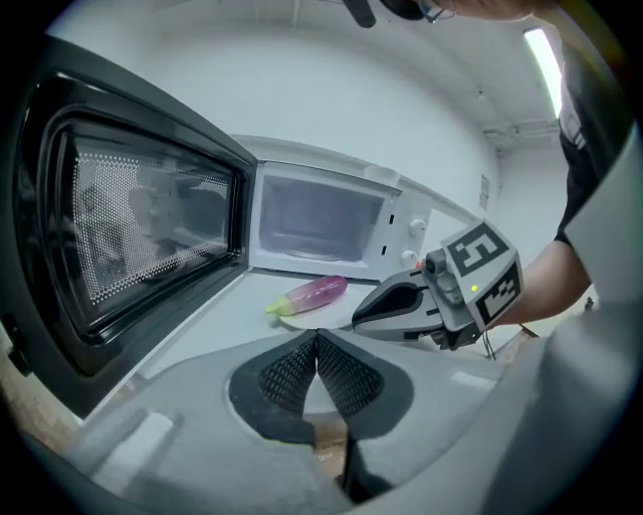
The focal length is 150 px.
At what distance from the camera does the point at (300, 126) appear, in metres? In this image, the depth of the point at (300, 126) is roughly 1.052 metres.
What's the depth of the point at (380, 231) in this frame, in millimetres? The camera sees the point at (380, 231) at a depth of 365 millimetres.
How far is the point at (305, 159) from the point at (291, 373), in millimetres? Measured point to point, the point at (305, 159) and the point at (291, 373) are 1492 millimetres apart.
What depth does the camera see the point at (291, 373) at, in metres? Relative to the camera, the point at (291, 373) sits at a depth of 0.073 metres.
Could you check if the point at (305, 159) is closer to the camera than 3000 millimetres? yep
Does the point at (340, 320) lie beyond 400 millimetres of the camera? nope
